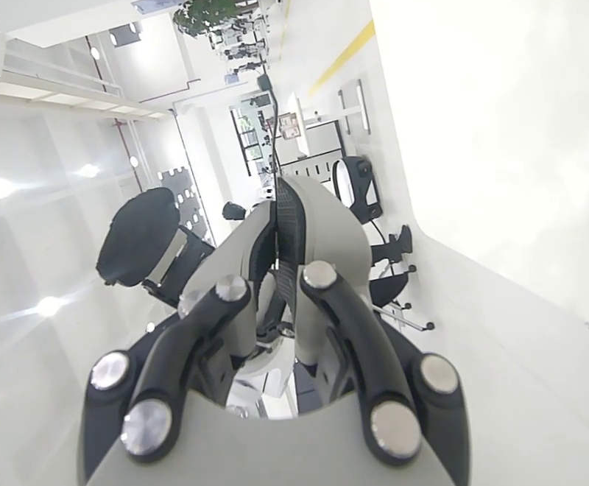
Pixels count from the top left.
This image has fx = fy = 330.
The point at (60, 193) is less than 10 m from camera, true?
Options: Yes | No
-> Yes
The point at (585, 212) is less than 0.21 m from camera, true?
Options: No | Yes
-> No
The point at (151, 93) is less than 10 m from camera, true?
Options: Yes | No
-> Yes
